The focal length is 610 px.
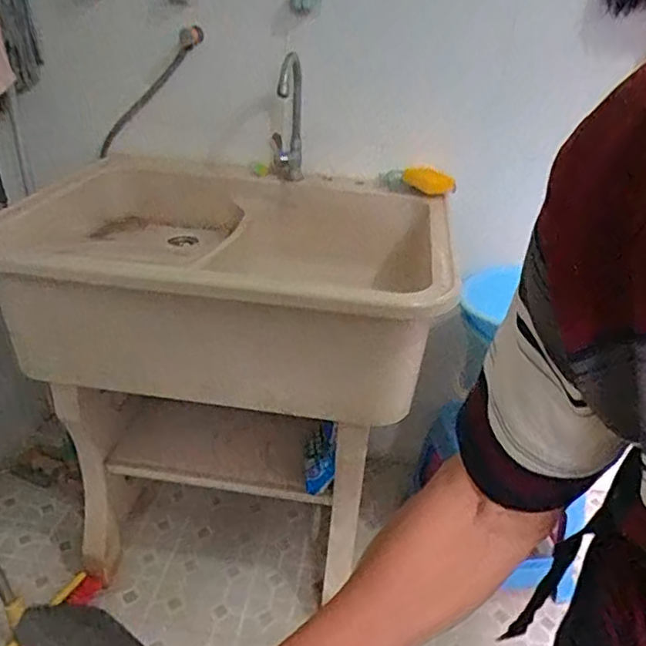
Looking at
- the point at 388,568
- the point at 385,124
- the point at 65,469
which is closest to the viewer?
the point at 388,568

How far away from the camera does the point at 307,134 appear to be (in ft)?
4.315

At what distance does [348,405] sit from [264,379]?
0.463ft

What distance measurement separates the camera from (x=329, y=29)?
1.235 m

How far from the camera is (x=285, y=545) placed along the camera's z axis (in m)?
1.525

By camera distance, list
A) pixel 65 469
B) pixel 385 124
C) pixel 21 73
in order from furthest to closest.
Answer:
pixel 65 469 → pixel 385 124 → pixel 21 73

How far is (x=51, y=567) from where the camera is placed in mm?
1407

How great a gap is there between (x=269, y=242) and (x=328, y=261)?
0.136 meters

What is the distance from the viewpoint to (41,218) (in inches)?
44.98

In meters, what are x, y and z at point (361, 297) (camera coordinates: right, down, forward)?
(0.054, -0.037, 0.865)

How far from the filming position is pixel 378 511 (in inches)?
63.41

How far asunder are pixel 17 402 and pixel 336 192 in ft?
3.565

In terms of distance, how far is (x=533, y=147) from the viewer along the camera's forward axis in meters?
1.571

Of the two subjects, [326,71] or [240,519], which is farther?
[240,519]

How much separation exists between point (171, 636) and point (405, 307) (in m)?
0.927

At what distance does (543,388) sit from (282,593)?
125.7 cm

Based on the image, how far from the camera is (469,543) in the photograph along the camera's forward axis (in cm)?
41.9

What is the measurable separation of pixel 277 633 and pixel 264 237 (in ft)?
2.816

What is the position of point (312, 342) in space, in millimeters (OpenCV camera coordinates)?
(-15, 29, 885)

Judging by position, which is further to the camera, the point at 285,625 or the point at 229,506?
the point at 229,506

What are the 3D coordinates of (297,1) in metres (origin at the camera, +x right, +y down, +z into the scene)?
(-0.048, -0.603, 1.141)

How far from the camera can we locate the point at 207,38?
124.3 cm

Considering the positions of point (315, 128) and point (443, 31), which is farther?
point (443, 31)
